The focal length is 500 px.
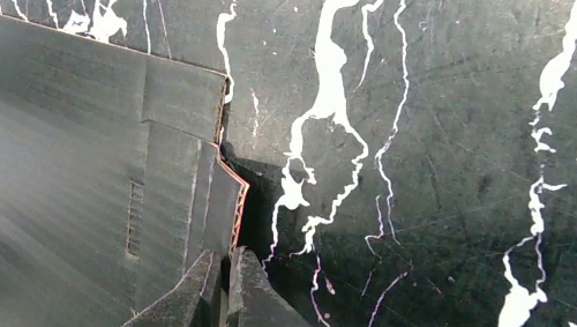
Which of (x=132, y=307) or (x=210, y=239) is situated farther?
(x=132, y=307)

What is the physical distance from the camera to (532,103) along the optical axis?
109 mm

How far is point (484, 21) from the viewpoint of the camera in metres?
0.112

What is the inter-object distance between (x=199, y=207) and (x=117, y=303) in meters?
0.073

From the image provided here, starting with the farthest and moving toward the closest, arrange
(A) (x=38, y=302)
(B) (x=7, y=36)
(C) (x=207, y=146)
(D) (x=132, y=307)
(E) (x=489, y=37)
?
(A) (x=38, y=302), (B) (x=7, y=36), (D) (x=132, y=307), (C) (x=207, y=146), (E) (x=489, y=37)

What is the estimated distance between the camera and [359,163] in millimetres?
133

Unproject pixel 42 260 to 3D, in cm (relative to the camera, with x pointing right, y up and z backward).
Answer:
(-12.3, -4.8, -23.7)

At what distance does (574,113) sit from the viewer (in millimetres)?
105

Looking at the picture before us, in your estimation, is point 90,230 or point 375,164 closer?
point 375,164

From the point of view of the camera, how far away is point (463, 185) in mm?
119

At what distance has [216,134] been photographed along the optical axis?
16.0 centimetres

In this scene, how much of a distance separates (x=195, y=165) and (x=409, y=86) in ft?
0.249

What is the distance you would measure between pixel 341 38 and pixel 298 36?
13mm

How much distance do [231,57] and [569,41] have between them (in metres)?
0.088

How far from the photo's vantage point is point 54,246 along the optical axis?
0.748ft

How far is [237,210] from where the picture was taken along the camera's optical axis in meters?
0.153

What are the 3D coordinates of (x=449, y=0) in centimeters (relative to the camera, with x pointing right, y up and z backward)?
(3.5, 3.6, -11.6)

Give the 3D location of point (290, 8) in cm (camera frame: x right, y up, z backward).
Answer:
(0.0, 4.1, -13.9)

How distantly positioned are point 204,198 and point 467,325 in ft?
0.288

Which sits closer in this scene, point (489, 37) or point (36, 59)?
point (489, 37)

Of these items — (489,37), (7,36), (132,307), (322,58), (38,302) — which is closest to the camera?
(489,37)

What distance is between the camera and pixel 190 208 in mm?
170

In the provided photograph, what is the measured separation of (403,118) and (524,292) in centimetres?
4.8
